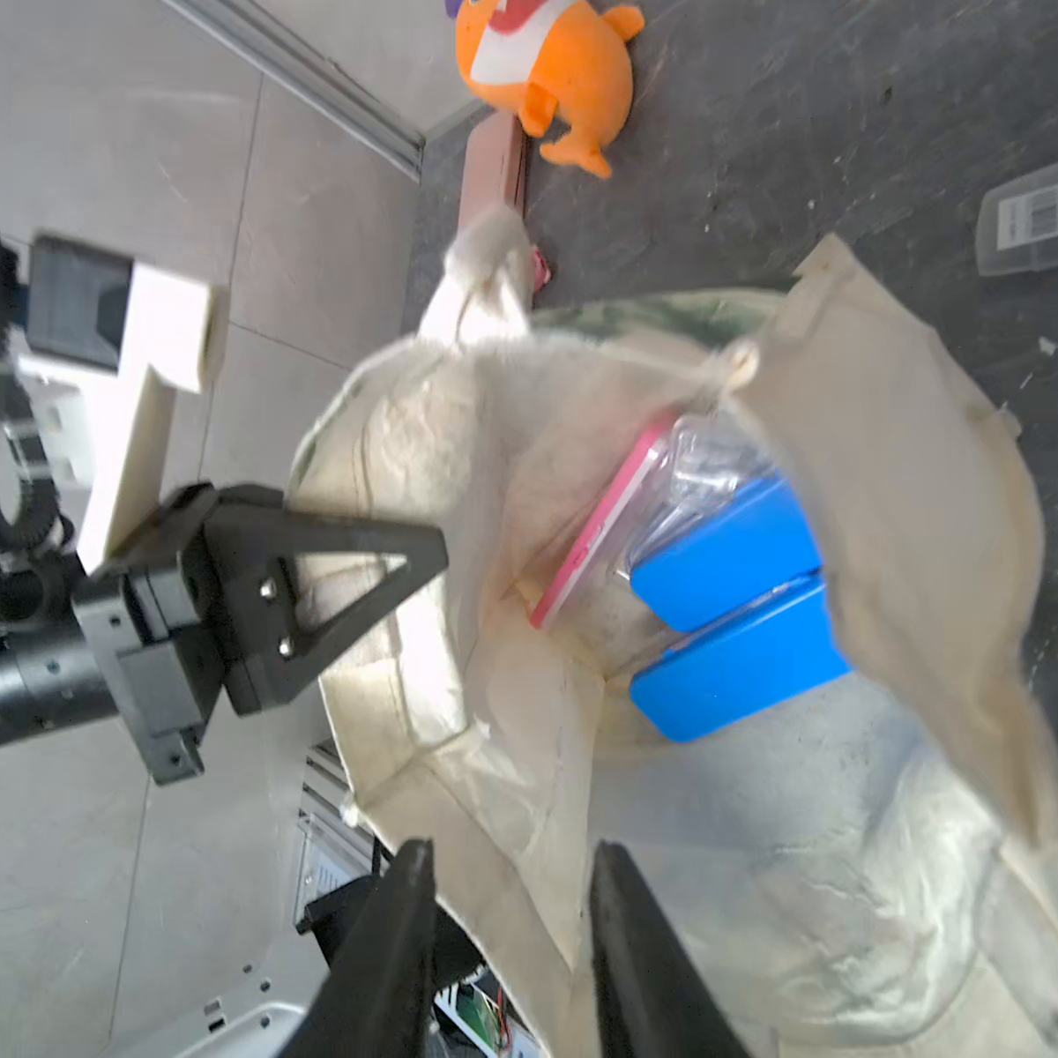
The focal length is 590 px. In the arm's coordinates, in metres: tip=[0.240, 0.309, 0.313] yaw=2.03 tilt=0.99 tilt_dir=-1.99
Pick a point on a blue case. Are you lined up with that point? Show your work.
Blue case: pixel (763, 655)
Going straight down, the gripper lands at: (931, 746)
Error right in the image ~ -0.057 m
Error up in the image ~ 0.042 m
Image right, in the arm's axes = (cos(yaw), sin(yaw)) = (cos(2.03), sin(2.03)) = (-0.443, 0.896)
Image up, in the arm's axes = (-sin(yaw), cos(yaw)) = (-0.896, -0.443)
Move = error right * image right + error up * image up = -0.057 * (-0.443, 0.896) + 0.042 * (-0.896, -0.443) = (-0.012, -0.070) m
Goal = tip + move = (0.240, 0.309) + (-0.012, -0.070) = (0.228, 0.239) m
Distance to move = sqrt((-0.012)**2 + (-0.070)**2) = 0.071 m
Lined up (within 0.02 m)? 0.071 >= 0.02, so no
